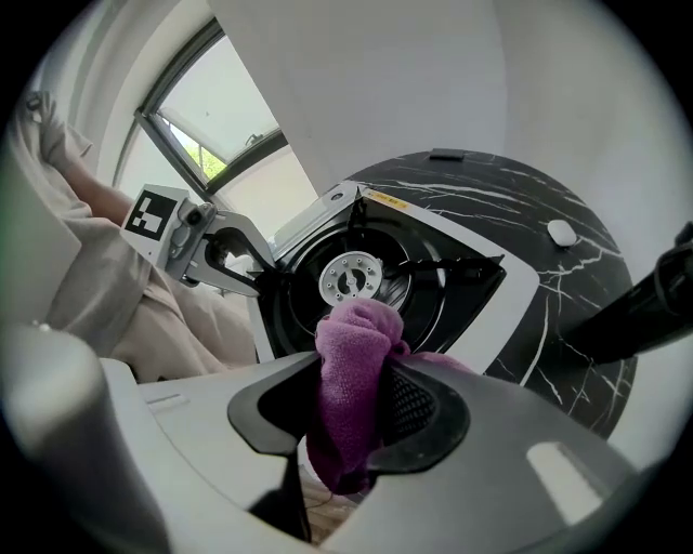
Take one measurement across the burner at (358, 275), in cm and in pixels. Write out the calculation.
Actual size ~ 6.9 cm
Opposite edges: (318, 284), (382, 270)
Size in the image = sqrt((382 - 318)**2 + (284 - 270)**2) = 66 px
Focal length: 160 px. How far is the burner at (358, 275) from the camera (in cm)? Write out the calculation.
Distance = focal length * actual size / size in the image = 160 * 6.9 / 66 = 16.7 cm
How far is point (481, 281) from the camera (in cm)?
11.5
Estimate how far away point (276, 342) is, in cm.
15.7
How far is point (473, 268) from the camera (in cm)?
12.0
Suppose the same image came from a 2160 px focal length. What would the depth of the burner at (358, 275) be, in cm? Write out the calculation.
Distance = focal length * actual size / size in the image = 2160 * 6.9 / 66 = 225.8 cm
